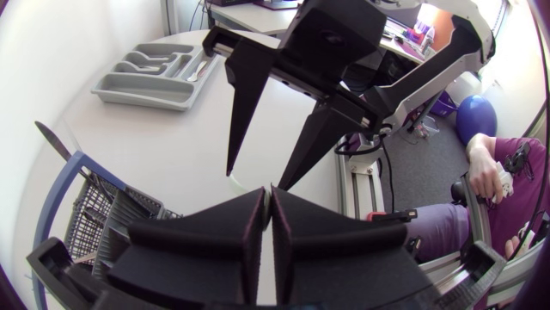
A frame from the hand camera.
The z-distance from the camera to pixel (x=231, y=137) is 13.2cm.
Between pixel (x=130, y=41) and pixel (x=333, y=95), the one that lies farther from the camera is pixel (x=130, y=41).
The vector from pixel (x=231, y=137) to pixel (x=142, y=151) has a length of 34.0cm.
Relative to the camera, pixel (x=123, y=40) sits at a depth of 64.9cm.
The z-distance from the camera to pixel (x=136, y=205) is 23.2cm.
Pixel (x=130, y=41) lies at a distance from pixel (x=123, y=40) of about 5.5cm.
In camera coordinates, pixel (x=142, y=151) has a depth of 36.4cm.
